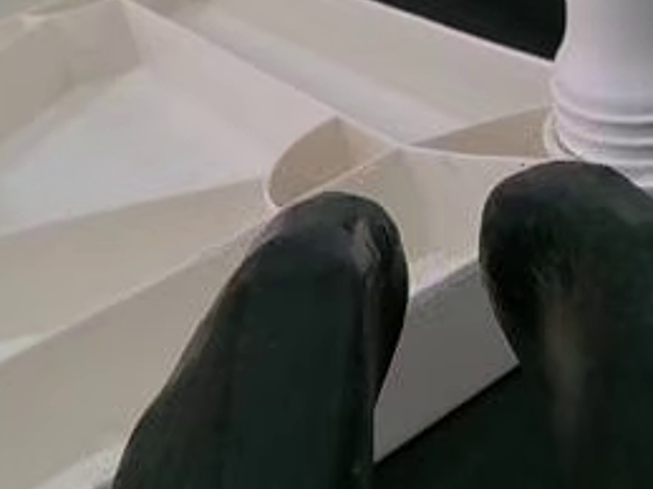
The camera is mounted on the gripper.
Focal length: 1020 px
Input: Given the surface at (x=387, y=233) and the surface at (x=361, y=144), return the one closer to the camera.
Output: surface at (x=387, y=233)
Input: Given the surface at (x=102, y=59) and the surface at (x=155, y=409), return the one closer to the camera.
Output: surface at (x=155, y=409)
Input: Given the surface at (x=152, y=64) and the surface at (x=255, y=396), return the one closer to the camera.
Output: surface at (x=255, y=396)
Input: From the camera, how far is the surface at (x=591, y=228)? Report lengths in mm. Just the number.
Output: 82
